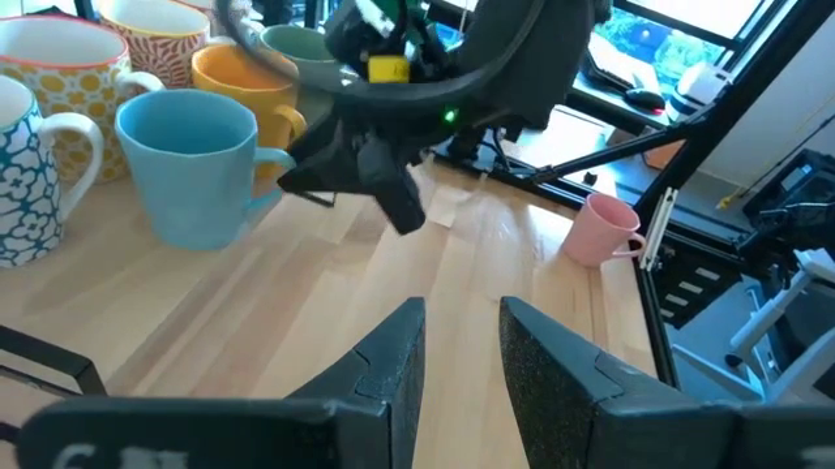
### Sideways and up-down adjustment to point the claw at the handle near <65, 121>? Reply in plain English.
To line the gripper up with the handle near <65, 121>, it should move 0.229 m to the left and 0.036 m up.

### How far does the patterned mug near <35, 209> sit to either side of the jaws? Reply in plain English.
In the left-right direction, the patterned mug near <35, 209> is displaced from the claw by 0.255 m to the left.

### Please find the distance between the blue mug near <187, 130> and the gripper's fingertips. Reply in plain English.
Distance from the fingertips to the blue mug near <187, 130>: 0.310 m.

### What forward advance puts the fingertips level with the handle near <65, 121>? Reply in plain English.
The approach-axis offset between the TCP and the handle near <65, 121> is 0.168 m.

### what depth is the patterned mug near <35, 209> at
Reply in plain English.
The z-distance from the camera to the patterned mug near <35, 209> is 0.264 m.

